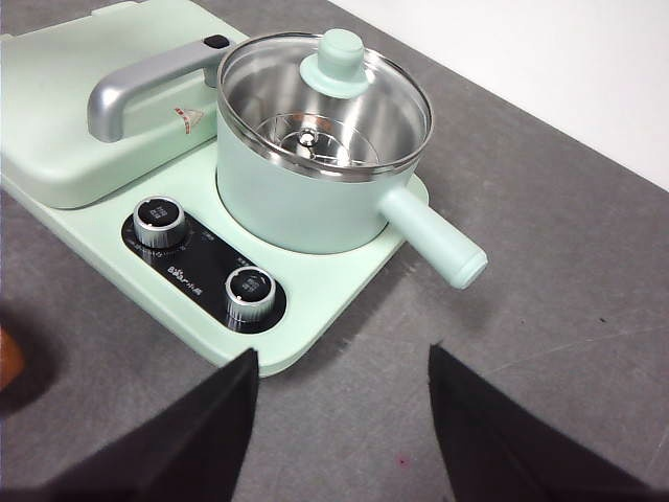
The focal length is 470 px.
jaws-to-steel handle at pixel column 112, row 93 translation: 16 centimeters left; 5 centimeters up; 24 centimeters forward
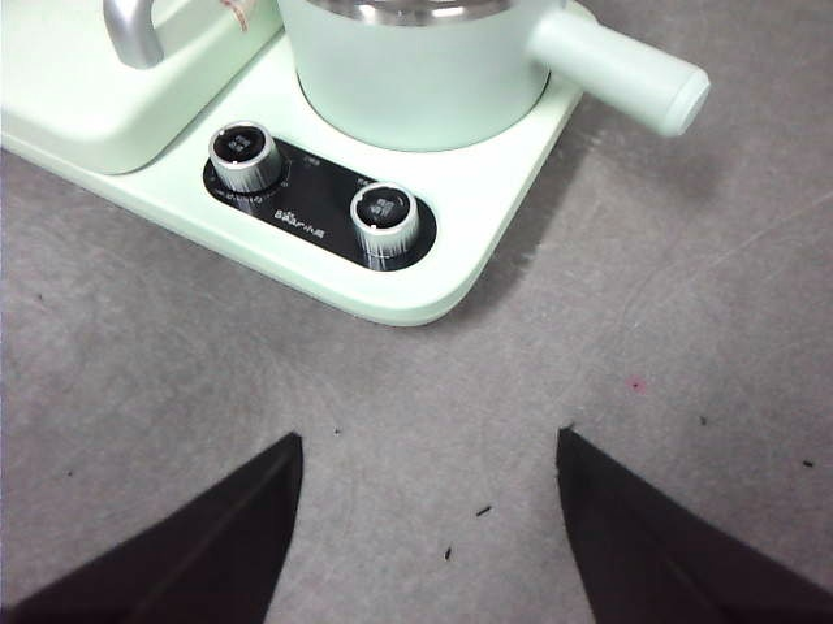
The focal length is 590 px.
jaws-to-pot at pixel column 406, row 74 translation: 1 centimeter left; 8 centimeters up; 20 centimeters forward
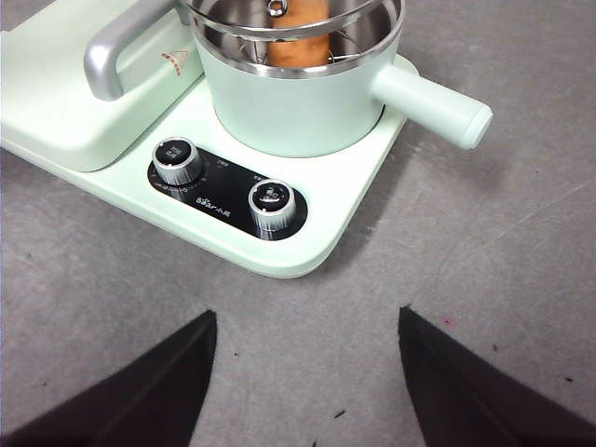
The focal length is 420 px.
jaws-to-lid at pixel column 54, row 118 translation: 19 centimeters left; 3 centimeters up; 22 centimeters forward
